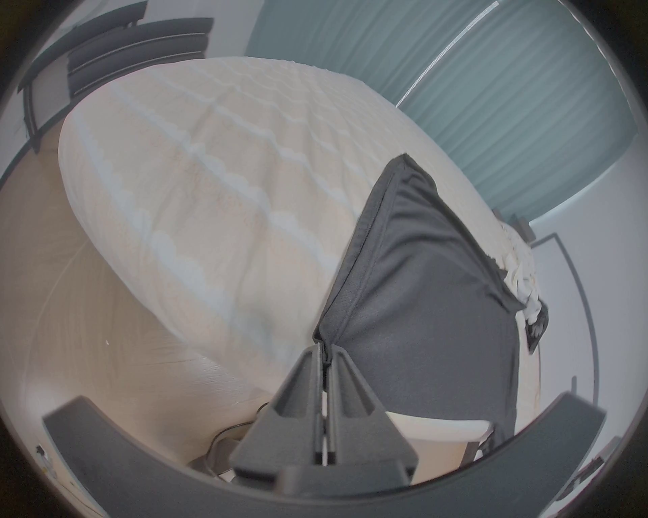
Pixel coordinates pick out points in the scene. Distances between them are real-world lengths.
Measured point to point, pixel <291, 177> and pixel <325, 193> are 1.5 inches apart.
Measured point to point, pixel <458, 265> and pixel <328, 163> are 10.0 inches apart.
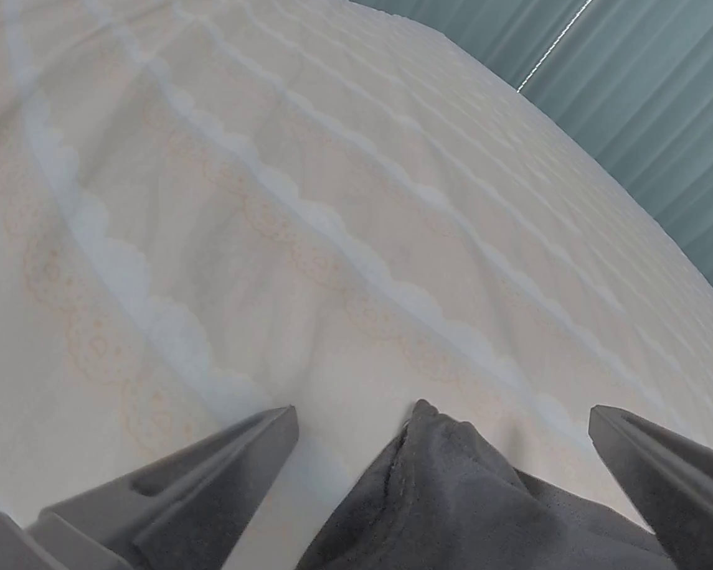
Measured point to point, pixel <545, 355> and pixel <555, 37> are 51.7 inches apart.
Measured point to point, pixel <373, 449> and pixel <250, 294> are 2.6 inches apart.
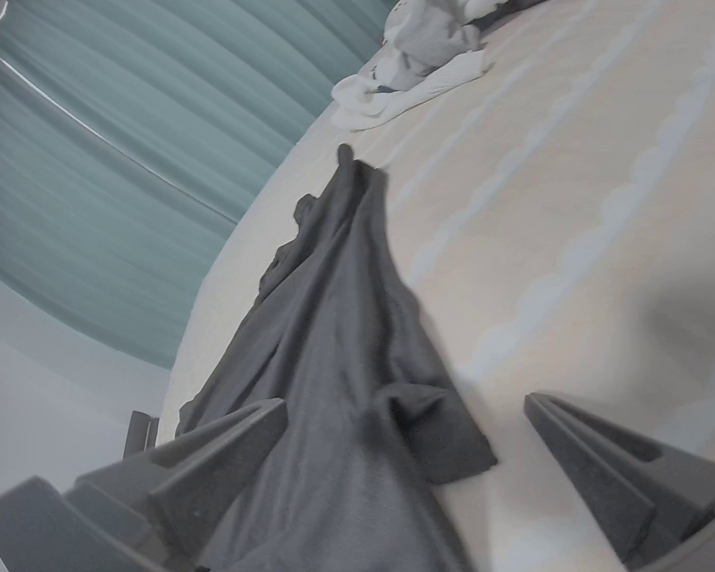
Measured point to point, pixel <453, 398> and pixel <642, 276> are 3.7 inches apart.
Measured point to point, pixel <521, 222> and pixel <180, 229> are 76.0 inches apart.
